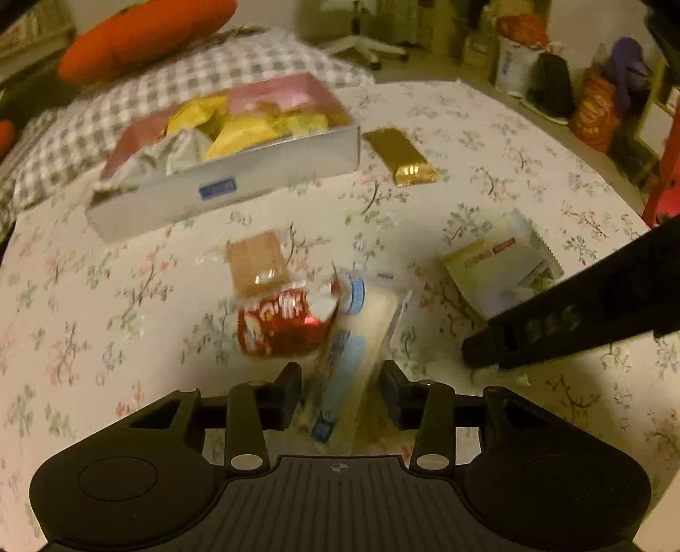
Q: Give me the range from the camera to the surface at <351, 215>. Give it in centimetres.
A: It's roughly 23.8 cm from the lens.
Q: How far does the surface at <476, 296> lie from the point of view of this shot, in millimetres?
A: Roughly 179 mm from the viewpoint.
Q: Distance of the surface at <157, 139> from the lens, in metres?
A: Approximately 0.333 m.
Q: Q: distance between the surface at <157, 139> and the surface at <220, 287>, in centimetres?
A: Approximately 28.3 cm.
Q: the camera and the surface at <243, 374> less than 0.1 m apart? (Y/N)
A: N
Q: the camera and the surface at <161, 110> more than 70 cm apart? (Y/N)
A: N
